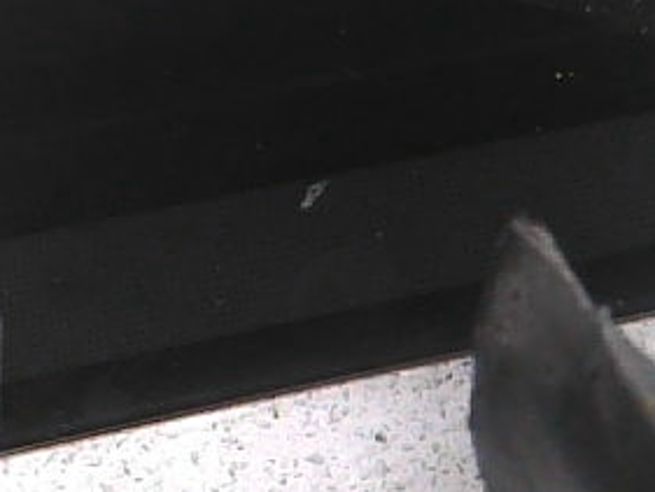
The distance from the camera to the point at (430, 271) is 28.6 centimetres.
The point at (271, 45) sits 30.4 centimetres from the camera.
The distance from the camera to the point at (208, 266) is 28.2 centimetres.
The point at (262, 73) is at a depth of 30.1 centimetres.
